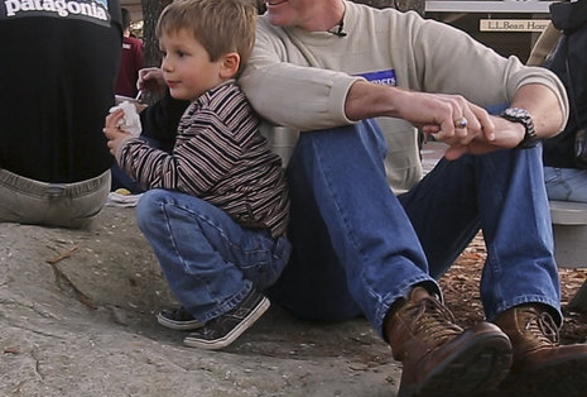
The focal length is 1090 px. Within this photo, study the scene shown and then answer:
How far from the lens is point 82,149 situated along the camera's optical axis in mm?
3729

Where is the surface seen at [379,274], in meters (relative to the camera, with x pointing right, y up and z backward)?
(0.20, -0.18, -2.55)

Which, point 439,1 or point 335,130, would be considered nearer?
point 335,130

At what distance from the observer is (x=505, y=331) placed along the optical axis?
2544 millimetres

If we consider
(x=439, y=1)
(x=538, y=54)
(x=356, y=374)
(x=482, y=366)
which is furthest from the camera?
(x=439, y=1)

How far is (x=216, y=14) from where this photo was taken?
2.96 metres

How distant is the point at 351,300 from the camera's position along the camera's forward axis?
10.6 feet

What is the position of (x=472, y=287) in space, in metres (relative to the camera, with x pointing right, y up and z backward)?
(0.97, -0.48, -5.92)

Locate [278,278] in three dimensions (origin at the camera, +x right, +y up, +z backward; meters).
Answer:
(-0.04, -0.24, -3.24)

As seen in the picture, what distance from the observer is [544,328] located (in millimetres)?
2542

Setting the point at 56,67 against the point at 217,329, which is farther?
the point at 56,67

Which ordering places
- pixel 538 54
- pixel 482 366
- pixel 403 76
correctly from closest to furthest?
pixel 482 366, pixel 403 76, pixel 538 54

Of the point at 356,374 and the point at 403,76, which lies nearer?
the point at 356,374

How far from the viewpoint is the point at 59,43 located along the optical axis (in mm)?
3632

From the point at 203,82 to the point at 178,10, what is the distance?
21cm

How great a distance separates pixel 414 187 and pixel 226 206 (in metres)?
0.55

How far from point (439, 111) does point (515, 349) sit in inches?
23.1

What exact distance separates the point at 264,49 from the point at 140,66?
666 centimetres

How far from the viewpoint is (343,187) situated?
8.70ft

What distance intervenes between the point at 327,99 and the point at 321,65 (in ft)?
1.94

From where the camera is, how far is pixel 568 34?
420 cm

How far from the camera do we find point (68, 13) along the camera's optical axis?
3674 millimetres

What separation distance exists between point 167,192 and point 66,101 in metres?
0.96
